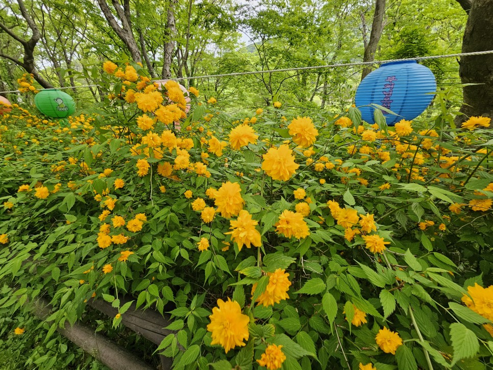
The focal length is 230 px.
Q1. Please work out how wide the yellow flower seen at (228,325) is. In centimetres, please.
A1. About 4.1 cm.

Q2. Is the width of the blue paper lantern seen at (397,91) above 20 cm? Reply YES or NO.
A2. YES

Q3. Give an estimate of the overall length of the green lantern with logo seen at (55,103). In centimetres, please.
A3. Looks like 24.4 cm.

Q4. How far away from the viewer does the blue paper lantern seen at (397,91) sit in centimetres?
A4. Roughly 83.5 cm from the viewpoint.

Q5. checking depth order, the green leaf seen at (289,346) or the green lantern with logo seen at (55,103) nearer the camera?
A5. The green leaf.

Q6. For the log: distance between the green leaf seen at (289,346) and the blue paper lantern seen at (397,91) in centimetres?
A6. Best guess: 93.1 cm.

